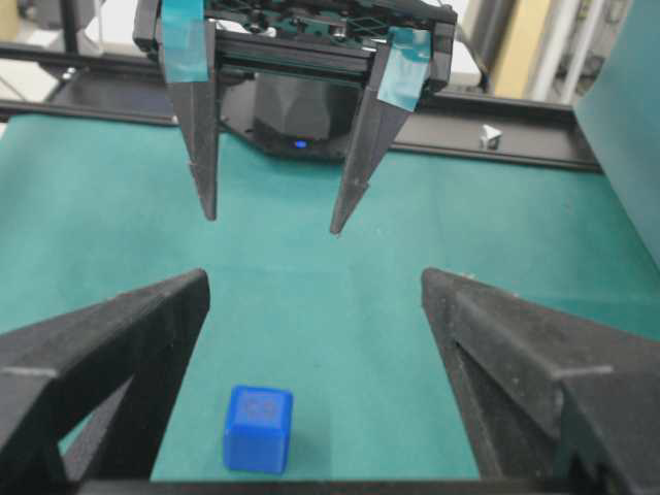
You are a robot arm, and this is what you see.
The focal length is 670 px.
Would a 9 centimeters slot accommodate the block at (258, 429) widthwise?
Yes
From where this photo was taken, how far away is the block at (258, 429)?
Approx. 37.4 centimeters
